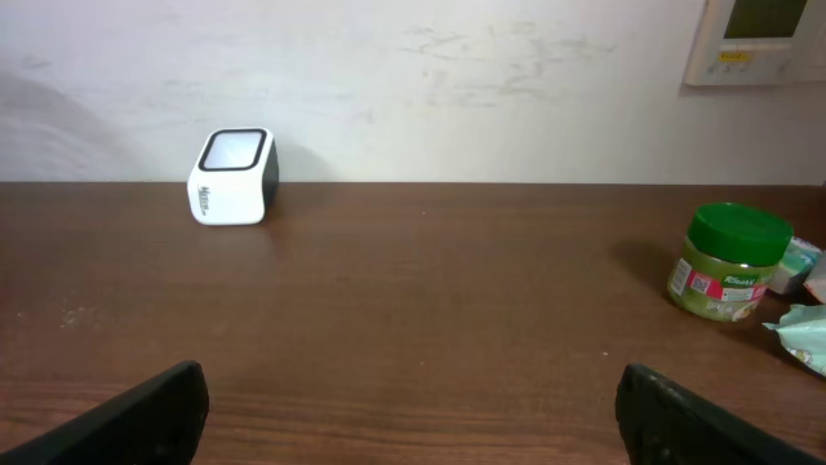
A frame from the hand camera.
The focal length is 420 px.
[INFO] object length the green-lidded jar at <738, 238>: 9.8 cm
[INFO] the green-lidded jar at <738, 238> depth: 31.6 cm
